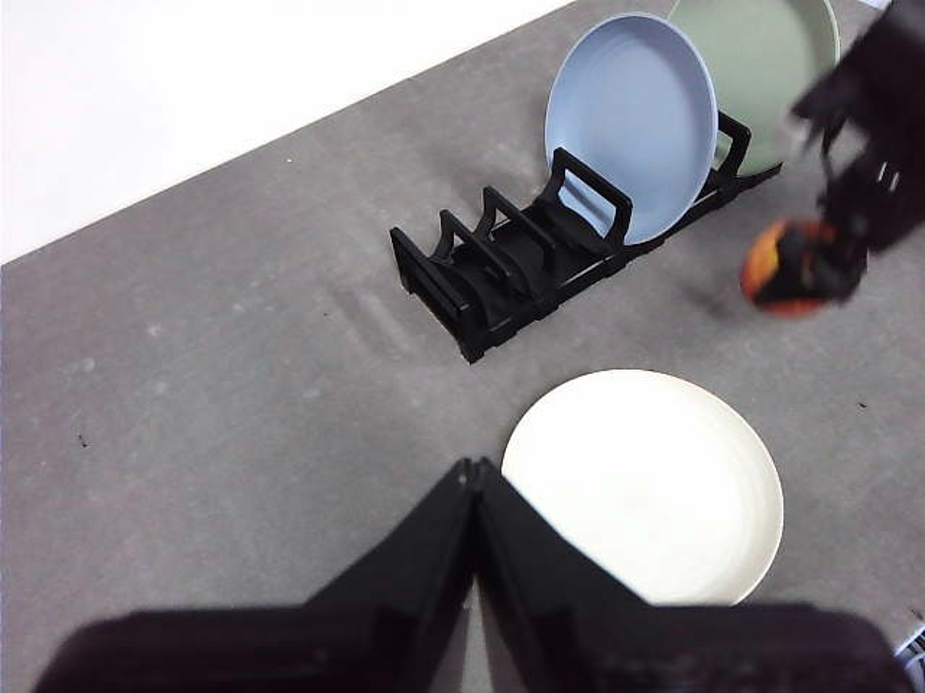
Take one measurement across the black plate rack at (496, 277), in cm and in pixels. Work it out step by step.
Physical size ≈ 13.1 cm
Edges: (552, 163), (618, 269)
Size in pixels = √((618 - 552)² + (269 - 163)²) = 125 px
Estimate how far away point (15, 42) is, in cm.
60.1
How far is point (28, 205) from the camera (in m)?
0.701
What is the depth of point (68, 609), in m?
0.492
